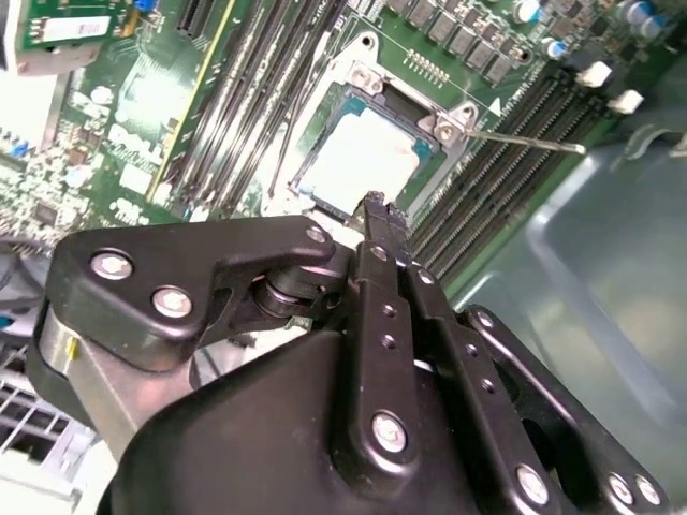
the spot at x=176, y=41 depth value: 18.3 centimeters
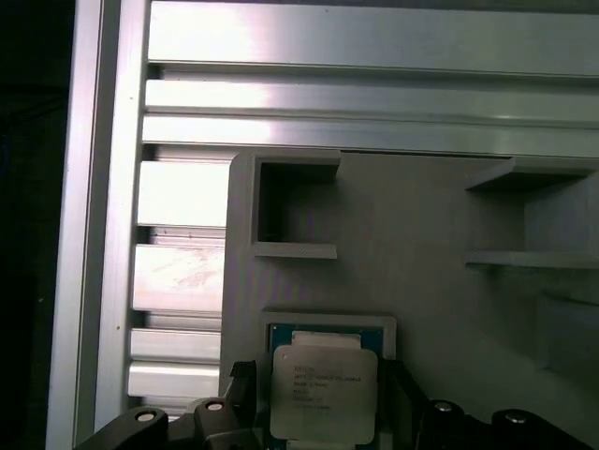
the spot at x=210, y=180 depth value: 17.7 centimeters
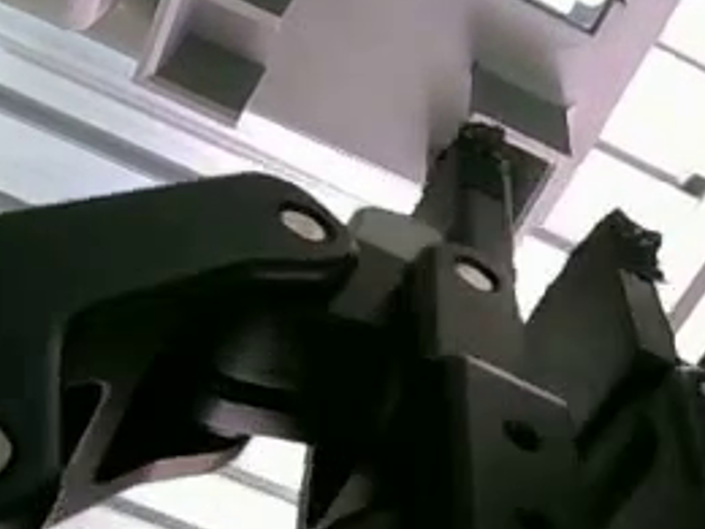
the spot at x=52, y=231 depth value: 9.5 centimeters
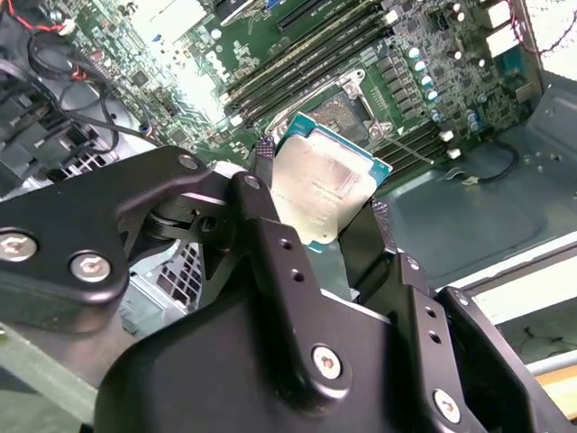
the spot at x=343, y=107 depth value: 31.9 centimeters
